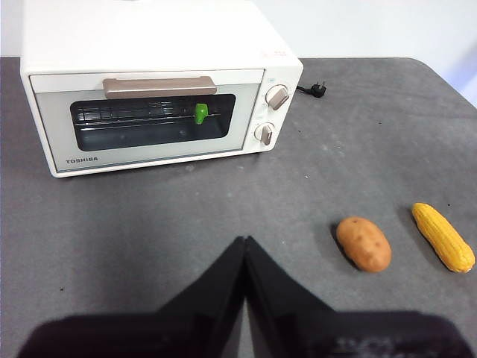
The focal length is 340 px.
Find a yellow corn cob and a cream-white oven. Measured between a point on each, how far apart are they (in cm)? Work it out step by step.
Yellow corn cob: pixel (443, 236), depth ≈ 56.0 cm
Cream-white oven: pixel (161, 81), depth ≈ 41.8 cm
Offset across the image ≈ 48.0 cm
Depth offset = 56.0 - 41.8 = 14.2 cm
Total distance = sqrt(offset across the image^2 + depth offset^2) = sqrt(48.0^2 + 14.2^2) = 50.1 cm
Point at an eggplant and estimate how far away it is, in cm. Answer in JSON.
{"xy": [200, 113], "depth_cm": 50.4}
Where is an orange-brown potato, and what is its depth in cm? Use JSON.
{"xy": [363, 244], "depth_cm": 49.8}
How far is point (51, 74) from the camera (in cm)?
37.3
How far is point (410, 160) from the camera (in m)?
0.734
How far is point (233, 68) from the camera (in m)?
0.455
